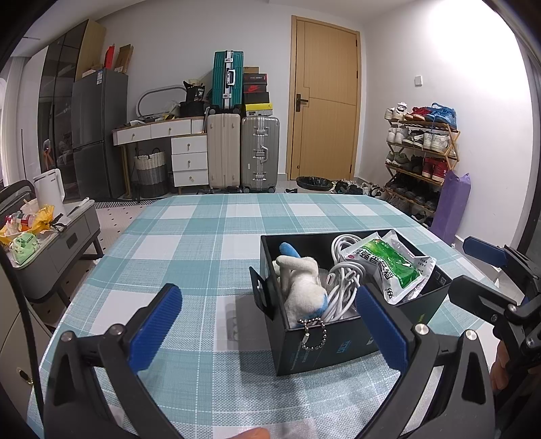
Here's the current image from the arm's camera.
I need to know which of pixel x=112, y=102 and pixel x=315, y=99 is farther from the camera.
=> pixel x=315, y=99
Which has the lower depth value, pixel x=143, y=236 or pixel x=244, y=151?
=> pixel x=143, y=236
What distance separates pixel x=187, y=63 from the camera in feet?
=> 5.3
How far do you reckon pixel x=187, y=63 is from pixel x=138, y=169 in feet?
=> 4.1
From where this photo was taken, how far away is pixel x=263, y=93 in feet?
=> 5.5
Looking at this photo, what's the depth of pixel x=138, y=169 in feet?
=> 5.5
